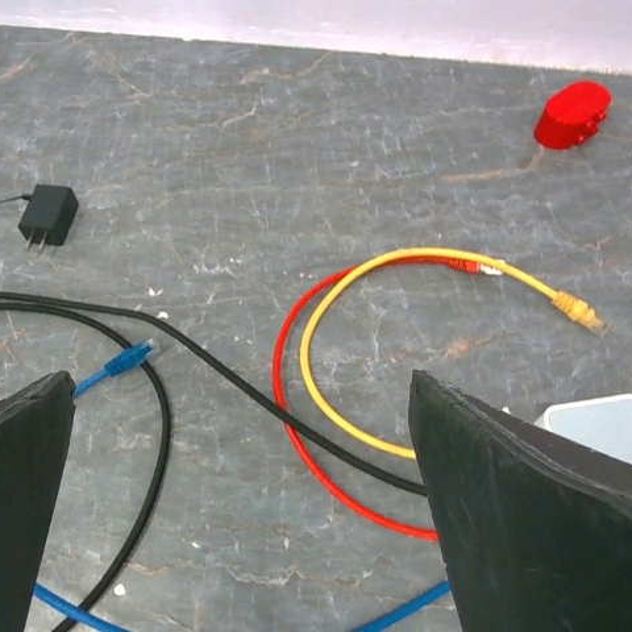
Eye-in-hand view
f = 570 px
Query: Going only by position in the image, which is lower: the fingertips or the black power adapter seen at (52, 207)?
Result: The fingertips
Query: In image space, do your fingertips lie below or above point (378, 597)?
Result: Above
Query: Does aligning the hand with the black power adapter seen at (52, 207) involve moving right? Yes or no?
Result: No
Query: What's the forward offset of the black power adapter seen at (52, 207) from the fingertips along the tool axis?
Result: 12.2 in
